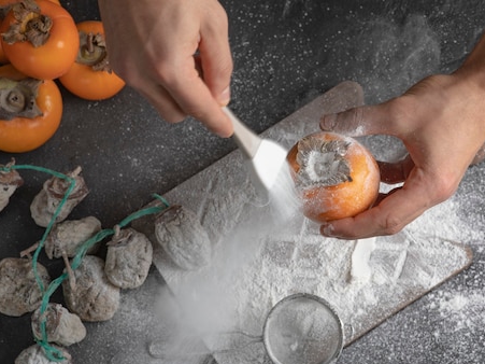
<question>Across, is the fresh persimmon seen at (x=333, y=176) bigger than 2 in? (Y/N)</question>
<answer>Y</answer>
